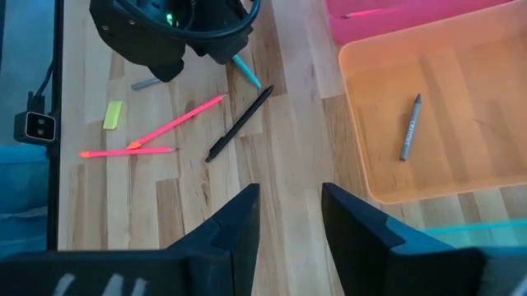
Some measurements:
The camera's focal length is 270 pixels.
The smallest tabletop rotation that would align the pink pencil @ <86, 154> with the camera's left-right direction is 1 degree.
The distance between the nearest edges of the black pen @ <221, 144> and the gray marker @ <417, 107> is 18.8cm.
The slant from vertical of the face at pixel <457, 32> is 1 degree.
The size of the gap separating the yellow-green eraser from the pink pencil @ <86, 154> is 3.6cm.
